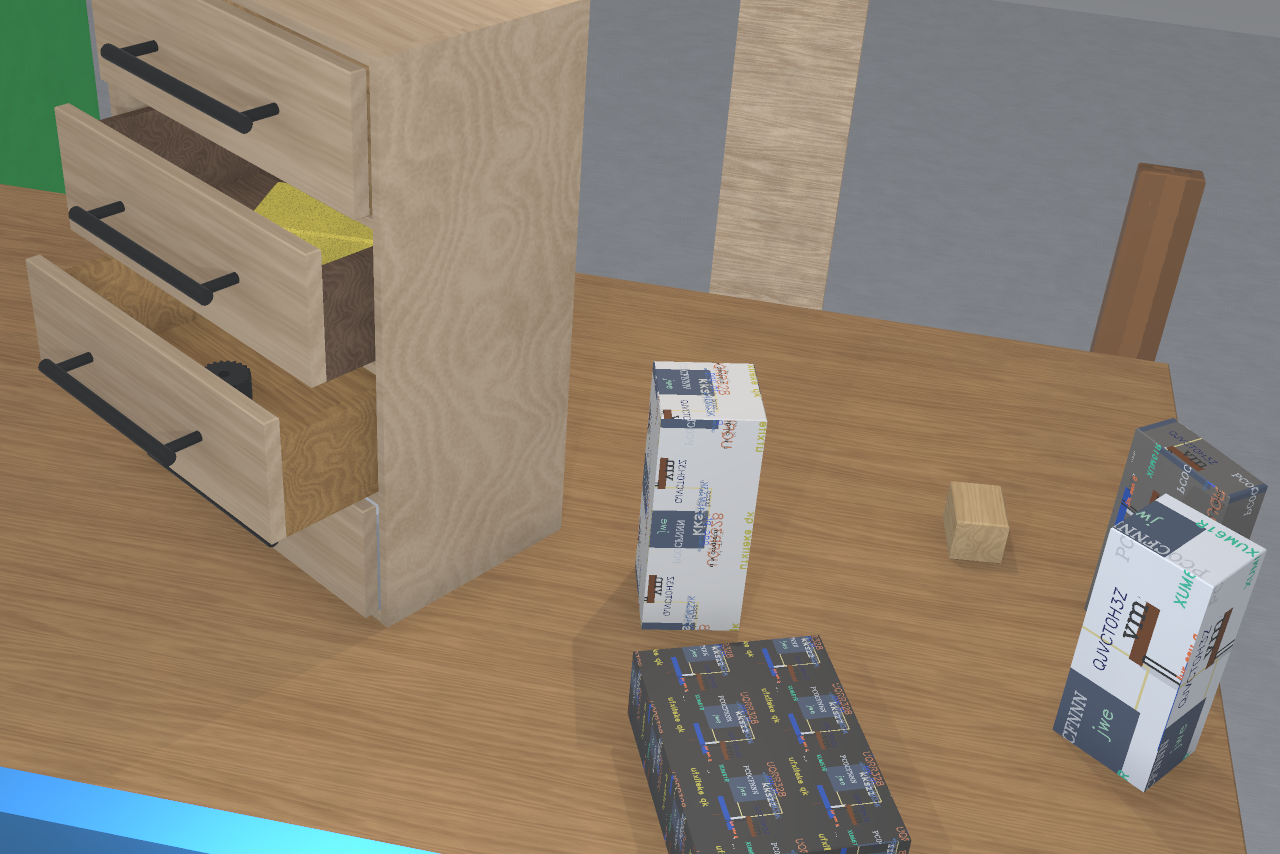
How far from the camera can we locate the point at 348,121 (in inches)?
39.02

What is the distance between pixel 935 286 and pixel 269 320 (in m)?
2.792

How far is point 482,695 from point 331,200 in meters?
0.365

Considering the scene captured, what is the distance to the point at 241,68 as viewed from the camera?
1.050m

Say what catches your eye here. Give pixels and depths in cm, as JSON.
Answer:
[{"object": "block", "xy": [975, 522], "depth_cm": 130.9}]

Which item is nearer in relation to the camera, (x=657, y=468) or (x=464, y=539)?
(x=657, y=468)

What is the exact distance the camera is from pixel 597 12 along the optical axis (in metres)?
5.019

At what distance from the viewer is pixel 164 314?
130.2cm

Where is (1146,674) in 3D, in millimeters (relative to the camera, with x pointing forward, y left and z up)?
(1089, -336, -164)

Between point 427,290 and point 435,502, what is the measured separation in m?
0.179

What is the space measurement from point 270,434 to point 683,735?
1.078 ft

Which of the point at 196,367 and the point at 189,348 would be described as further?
the point at 189,348

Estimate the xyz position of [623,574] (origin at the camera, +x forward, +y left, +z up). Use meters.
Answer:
(1.284, 0.013, -0.115)

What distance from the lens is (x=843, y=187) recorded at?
161.32 inches

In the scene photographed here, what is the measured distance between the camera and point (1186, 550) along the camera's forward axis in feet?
3.463

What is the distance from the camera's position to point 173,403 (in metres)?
1.120

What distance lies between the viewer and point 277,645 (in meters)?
1.188

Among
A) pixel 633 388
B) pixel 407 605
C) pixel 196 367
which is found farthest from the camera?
pixel 633 388
